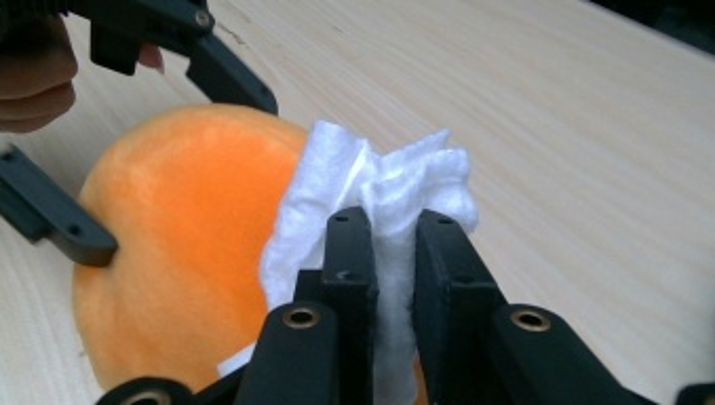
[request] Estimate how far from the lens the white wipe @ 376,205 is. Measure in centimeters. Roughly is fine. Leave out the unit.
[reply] 10
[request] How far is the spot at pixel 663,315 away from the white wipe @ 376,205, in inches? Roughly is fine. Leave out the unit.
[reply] 8
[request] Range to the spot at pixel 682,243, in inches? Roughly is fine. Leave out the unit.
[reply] 11
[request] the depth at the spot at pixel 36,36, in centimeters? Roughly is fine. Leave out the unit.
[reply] 17
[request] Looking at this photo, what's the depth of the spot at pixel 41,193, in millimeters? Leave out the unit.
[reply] 121
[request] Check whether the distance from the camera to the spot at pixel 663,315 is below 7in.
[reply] nope
